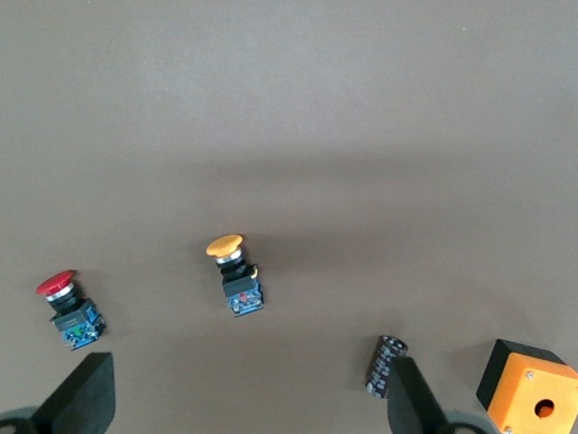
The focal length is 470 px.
<question>For alignment with the yellow button at column 225, row 246, would you move the gripper left or right? Use a full sentence.</question>
<answer>Relative to my fingers, the yellow button at column 225, row 246 is on my left.</answer>
<question>To get my fingers lined up with the red button at column 53, row 285, which way and how far do I move sideways? Answer in centimeters. Use a full sentence.</question>
<answer>The sideways correction needed to align the end effector with the red button at column 53, row 285 is 22.6 centimetres left.</answer>
<question>What's the remaining forward stroke to the red button at column 53, row 285? Answer in centimeters. Use a full sentence.</question>
<answer>Along the tool axis, the red button at column 53, row 285 sits beyond the tool tip by 31.2 centimetres.</answer>
<question>What's the remaining forward stroke to the yellow button at column 225, row 246? Answer in centimeters. Use a full sentence.</question>
<answer>Counting only the direction the gripper points, the yellow button at column 225, row 246 is ahead of the jaw tips by 31.2 centimetres.</answer>
